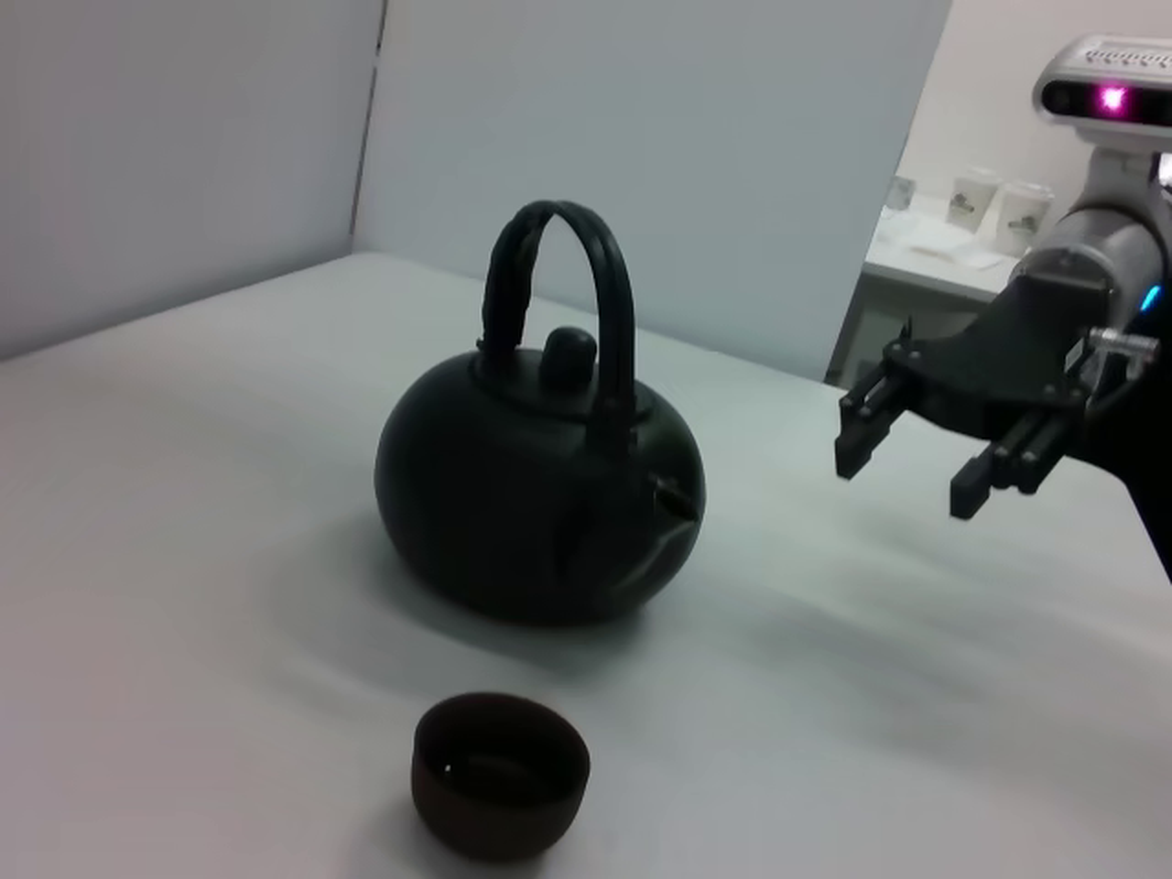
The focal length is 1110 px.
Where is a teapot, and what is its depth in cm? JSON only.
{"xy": [541, 484], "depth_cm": 39.6}
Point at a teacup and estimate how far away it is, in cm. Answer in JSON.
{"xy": [499, 771], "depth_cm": 35.1}
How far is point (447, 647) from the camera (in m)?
0.413
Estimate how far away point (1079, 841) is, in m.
0.388
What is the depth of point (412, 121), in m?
0.872
